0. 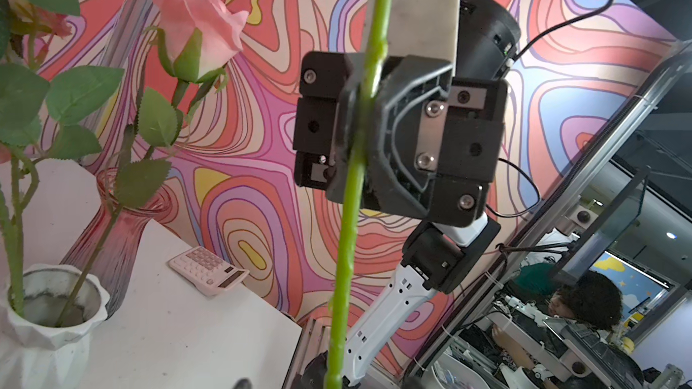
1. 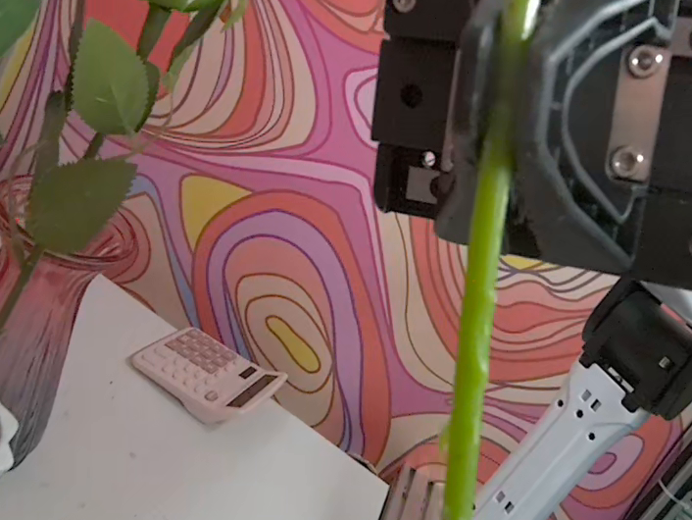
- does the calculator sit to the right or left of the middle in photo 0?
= left
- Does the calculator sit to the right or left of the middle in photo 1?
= left
